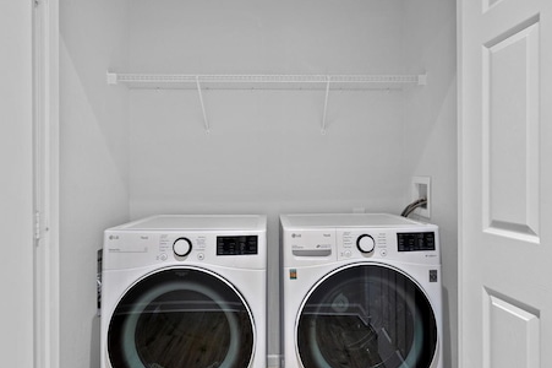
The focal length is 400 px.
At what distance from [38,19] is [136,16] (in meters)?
1.07

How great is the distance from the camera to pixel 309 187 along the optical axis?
2.39 meters

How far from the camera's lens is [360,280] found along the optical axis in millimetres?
1633

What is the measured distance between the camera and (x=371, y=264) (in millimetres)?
1632

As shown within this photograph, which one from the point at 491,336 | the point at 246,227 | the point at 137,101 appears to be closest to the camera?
the point at 491,336

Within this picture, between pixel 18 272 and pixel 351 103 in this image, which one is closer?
pixel 18 272

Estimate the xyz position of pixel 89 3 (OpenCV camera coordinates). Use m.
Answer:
(-0.85, -0.83, 1.85)

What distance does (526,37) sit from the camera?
102 centimetres

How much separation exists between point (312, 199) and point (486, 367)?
4.46 ft

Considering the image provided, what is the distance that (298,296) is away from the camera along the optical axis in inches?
63.6

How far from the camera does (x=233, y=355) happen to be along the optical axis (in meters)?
1.60

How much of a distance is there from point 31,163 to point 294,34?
1626 millimetres

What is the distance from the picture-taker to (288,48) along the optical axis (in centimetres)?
238

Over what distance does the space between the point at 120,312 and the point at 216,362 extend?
433 millimetres

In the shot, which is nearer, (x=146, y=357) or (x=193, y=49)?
(x=146, y=357)

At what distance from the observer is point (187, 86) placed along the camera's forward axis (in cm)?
234

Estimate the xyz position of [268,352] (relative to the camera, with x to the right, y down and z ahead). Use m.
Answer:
(-0.04, 1.00, 2.35)

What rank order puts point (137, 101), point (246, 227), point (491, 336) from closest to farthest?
point (491, 336) → point (246, 227) → point (137, 101)

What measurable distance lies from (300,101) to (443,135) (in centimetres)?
86

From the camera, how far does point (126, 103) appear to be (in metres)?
2.31

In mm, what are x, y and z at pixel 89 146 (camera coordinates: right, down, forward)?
(-859, -172, 1856)

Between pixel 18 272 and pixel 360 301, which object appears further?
pixel 360 301

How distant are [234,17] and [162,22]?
0.42 metres
